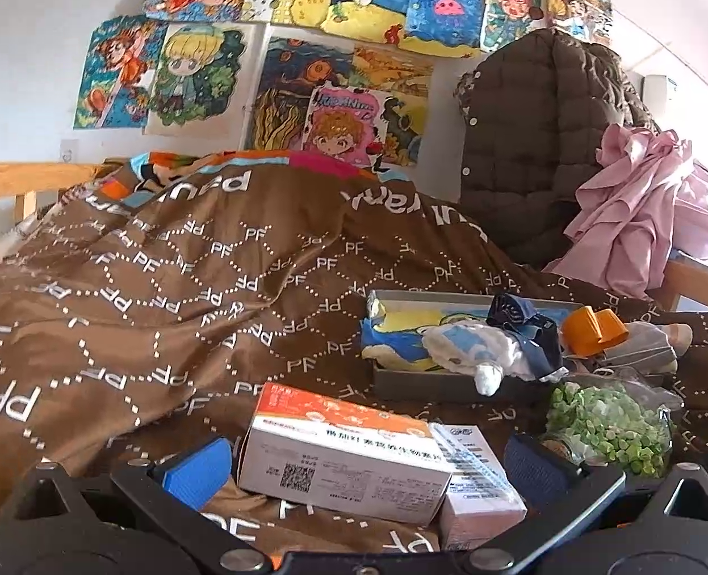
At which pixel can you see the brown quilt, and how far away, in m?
(147,308), 0.423 m

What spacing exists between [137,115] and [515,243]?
1130mm

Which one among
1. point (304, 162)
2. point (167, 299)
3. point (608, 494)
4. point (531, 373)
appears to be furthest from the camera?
point (304, 162)

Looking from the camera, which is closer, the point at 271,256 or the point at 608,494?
the point at 608,494

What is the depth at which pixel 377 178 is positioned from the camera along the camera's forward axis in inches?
37.90

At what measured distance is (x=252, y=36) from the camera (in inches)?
43.90

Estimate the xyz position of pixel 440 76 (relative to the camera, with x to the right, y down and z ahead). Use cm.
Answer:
(27.7, -70.6, 126.4)

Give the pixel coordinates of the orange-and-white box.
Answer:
[340,450]

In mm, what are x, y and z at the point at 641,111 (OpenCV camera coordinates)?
(796, -526, 924)

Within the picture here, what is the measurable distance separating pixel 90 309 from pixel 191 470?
296 mm

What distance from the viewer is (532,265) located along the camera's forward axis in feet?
2.996

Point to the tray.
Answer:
[448,385]

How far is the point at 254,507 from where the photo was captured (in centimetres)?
22.1

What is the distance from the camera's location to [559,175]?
85.5 centimetres

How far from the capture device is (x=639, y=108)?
931 millimetres

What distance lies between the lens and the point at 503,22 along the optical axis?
1253mm

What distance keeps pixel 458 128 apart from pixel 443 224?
2.174ft

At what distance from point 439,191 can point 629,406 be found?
1.116 meters

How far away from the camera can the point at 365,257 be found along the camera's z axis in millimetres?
739

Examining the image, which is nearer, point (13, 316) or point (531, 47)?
point (13, 316)
